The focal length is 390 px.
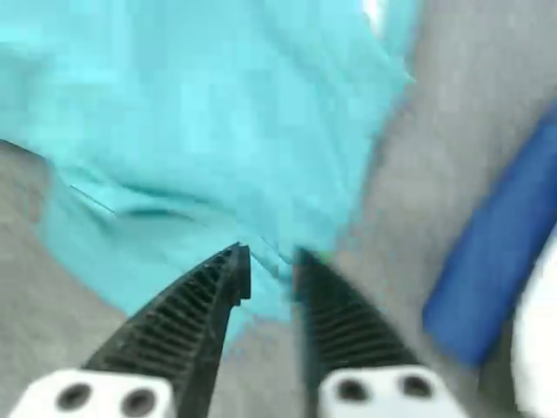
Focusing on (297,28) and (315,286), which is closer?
(315,286)

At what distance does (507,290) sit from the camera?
0.620ft

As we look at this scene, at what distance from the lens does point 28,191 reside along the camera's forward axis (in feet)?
0.618

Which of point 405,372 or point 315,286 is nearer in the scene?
point 405,372

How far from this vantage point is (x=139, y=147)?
0.626 ft

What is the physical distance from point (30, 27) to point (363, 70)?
15.6 centimetres

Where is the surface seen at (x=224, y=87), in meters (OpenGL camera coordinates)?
(-0.024, 0.056, -0.191)

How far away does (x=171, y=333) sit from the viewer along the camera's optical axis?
9.2 centimetres

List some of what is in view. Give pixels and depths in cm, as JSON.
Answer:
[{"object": "teal shirt", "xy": [201, 113], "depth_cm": 19.2}]

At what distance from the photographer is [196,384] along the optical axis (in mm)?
86

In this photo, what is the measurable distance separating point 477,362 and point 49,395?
0.191 m

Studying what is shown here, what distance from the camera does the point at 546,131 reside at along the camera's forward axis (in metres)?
0.191

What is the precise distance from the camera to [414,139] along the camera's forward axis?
0.204 metres

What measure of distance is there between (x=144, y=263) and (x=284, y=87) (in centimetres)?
11.1

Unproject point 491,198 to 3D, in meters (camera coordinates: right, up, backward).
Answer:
(0.109, 0.003, -0.199)

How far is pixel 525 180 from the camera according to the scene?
0.632ft

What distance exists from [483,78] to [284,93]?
0.103 m

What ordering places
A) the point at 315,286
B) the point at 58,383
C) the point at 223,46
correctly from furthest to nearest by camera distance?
1. the point at 223,46
2. the point at 315,286
3. the point at 58,383
